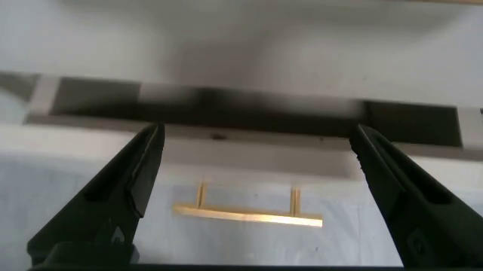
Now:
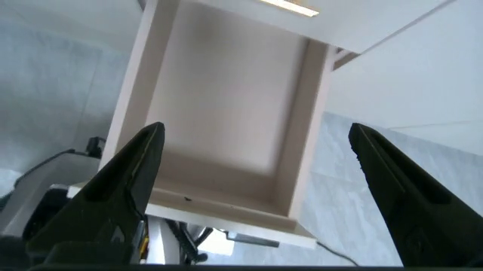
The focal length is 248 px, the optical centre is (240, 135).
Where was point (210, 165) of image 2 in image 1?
out of view
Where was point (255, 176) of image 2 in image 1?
out of view
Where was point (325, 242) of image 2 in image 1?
out of view
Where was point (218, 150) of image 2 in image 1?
out of view
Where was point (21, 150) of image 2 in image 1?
out of view
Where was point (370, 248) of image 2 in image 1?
out of view
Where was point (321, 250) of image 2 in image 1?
out of view
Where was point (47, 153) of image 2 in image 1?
out of view
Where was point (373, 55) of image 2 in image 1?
out of view
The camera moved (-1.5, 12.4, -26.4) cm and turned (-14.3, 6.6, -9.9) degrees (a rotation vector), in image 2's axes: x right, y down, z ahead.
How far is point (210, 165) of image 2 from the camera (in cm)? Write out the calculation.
Same point in image 1: out of view, so can't triangulate
Depth by eye: about 58.6 cm
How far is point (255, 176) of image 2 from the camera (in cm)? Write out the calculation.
Same point in image 1: out of view, so can't triangulate
Depth by eye: about 59.7 cm
